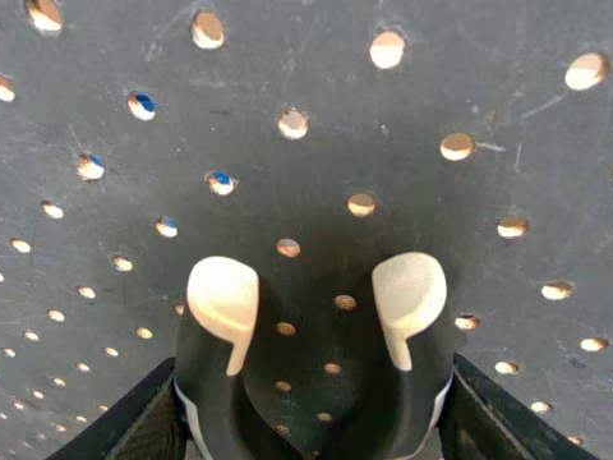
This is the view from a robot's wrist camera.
<question>From the camera's point of view, is the surface at 202,51 more than 10 centimeters away?
[A] No
[B] Yes</question>
<answer>[A]</answer>
<question>Estimate how far from the lens the surface at 543,432 is.
[A] 3.9 centimeters
[B] 6.4 centimeters</question>
<answer>[B]</answer>
<question>Looking at this photo, what's the depth of the pliers seen at 406,318?
[A] 1.7 centimeters
[B] 2.7 centimeters
[C] 4.4 centimeters
[D] 7.0 centimeters</question>
<answer>[D]</answer>
<question>The surface at 438,362 and the surface at 120,274: which of them is farther from the lens?
[A] the surface at 120,274
[B] the surface at 438,362</question>
<answer>[A]</answer>
<question>What's the distance from my viewpoint to the surface at 300,127?
[A] 9.6 centimeters
[B] 4.6 centimeters
[C] 6.6 centimeters
[D] 13.8 centimeters</question>
<answer>[C]</answer>
<question>What's the depth of the surface at 360,207 in this frame?
[A] 32.8 centimeters
[B] 69.2 centimeters
[C] 15.5 centimeters
[D] 7.4 centimeters</question>
<answer>[D]</answer>
<question>The surface at 271,173 is how far from the camera?
[A] 7.3 centimeters
[B] 3.6 centimeters</question>
<answer>[A]</answer>
